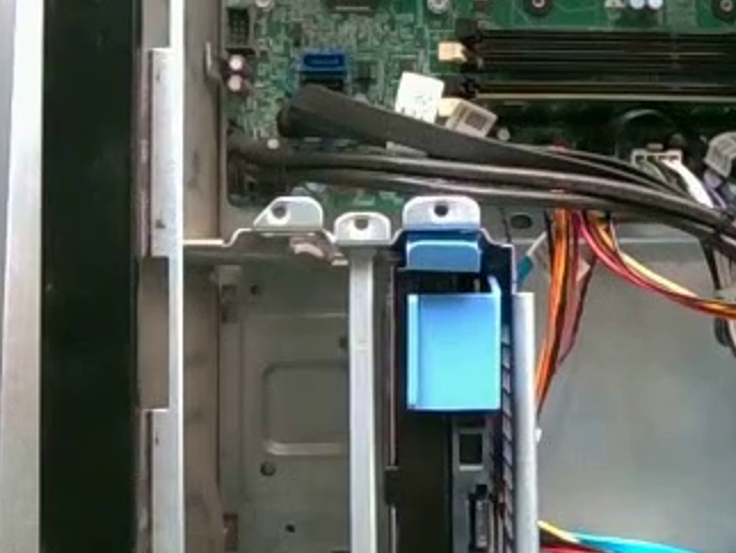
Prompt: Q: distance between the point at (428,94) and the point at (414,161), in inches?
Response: 0.8in

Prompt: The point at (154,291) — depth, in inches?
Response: 7.6in

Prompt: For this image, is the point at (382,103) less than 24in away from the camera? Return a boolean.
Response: True

